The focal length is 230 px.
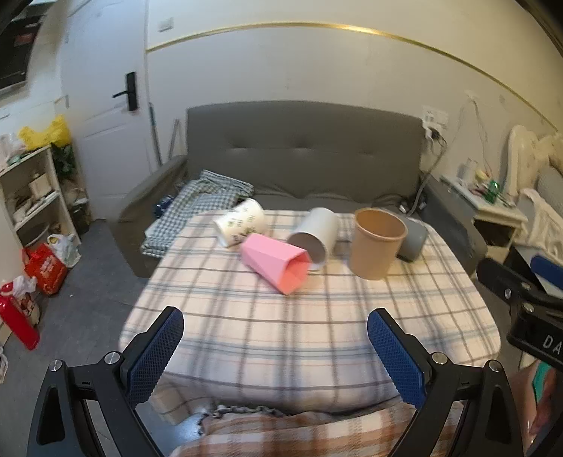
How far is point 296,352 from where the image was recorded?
238mm

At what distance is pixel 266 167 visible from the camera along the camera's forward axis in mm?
1035

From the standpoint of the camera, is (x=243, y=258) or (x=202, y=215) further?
(x=202, y=215)

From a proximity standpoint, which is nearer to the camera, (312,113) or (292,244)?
(292,244)

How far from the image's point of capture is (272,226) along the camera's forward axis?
1.545ft

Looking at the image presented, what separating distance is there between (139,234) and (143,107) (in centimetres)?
82.3

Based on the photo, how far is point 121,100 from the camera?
1.010 m

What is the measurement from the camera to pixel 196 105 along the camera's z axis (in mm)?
1035

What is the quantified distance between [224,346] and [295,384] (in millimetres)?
95

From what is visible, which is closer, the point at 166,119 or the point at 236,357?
the point at 236,357

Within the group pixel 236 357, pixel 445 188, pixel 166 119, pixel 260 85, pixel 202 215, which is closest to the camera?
pixel 236 357

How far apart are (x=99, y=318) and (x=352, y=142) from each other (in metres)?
1.417

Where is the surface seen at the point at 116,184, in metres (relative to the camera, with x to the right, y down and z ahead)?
(-1.177, -0.339, 1.337)

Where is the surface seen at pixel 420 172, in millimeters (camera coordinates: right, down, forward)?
(691, -288, 979)

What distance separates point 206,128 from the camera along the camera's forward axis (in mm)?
999

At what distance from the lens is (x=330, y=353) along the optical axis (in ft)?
0.774

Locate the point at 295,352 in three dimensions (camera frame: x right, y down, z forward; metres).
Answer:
(0.017, 0.142, 0.238)

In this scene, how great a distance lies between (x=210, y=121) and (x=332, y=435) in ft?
3.809

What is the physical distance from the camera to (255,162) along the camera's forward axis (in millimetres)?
1033

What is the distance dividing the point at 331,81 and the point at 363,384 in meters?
1.135

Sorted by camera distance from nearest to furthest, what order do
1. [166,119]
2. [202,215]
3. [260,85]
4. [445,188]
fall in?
1. [202,215]
2. [445,188]
3. [260,85]
4. [166,119]

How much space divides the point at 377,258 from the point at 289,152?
79.4cm

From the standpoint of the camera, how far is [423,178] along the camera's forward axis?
94.9 centimetres
